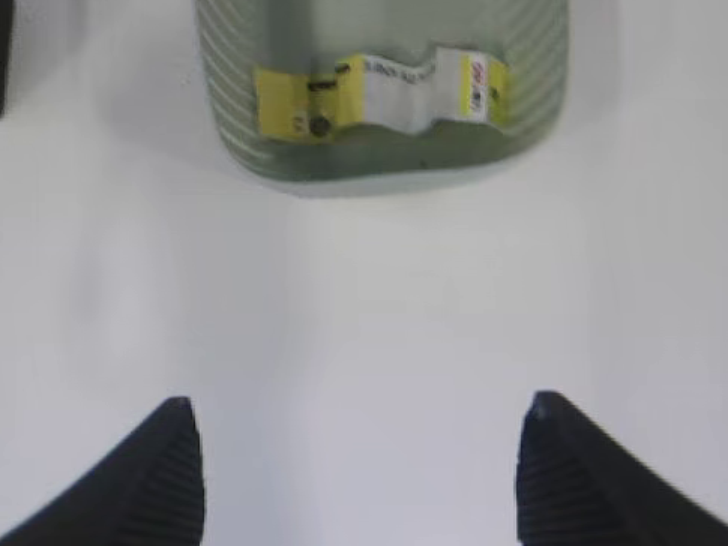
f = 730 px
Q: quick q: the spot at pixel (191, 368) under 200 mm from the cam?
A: no
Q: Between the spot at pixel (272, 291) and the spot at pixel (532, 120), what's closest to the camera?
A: spot at pixel (532, 120)
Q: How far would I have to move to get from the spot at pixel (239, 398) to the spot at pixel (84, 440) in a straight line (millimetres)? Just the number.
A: 82
